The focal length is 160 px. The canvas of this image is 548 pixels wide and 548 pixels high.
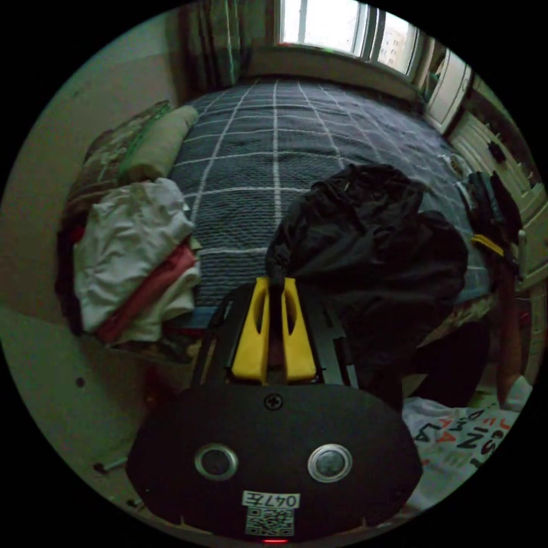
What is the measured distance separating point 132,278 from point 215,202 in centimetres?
23.3

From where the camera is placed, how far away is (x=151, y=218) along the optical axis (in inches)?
8.22

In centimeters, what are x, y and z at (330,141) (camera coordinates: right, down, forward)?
(17.9, -45.5, 40.1)

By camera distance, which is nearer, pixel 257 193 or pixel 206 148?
pixel 257 193

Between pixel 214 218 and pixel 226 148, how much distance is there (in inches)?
11.32

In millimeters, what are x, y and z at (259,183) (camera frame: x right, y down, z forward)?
(-39, -226, 341)

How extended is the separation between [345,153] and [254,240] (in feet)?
1.377

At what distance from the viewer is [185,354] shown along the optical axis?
0.259 metres

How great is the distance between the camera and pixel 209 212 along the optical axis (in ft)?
1.036

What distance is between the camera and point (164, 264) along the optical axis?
8.93 inches

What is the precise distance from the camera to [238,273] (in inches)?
10.98

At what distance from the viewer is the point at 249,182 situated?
34.2 centimetres

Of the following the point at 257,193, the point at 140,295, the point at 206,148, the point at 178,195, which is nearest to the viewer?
the point at 140,295

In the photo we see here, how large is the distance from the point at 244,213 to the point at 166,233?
159 millimetres

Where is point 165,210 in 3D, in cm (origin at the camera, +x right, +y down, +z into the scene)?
(-18.8, -11.6, 22.2)

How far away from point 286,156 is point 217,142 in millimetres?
248

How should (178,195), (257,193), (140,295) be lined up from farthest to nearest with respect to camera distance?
(257,193)
(178,195)
(140,295)

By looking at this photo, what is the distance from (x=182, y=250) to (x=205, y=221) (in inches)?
3.82

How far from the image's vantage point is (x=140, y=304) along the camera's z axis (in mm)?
210

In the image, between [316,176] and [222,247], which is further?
[316,176]

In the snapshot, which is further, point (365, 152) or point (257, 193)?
point (365, 152)

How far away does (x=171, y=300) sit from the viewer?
0.237 meters

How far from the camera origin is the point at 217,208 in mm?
319
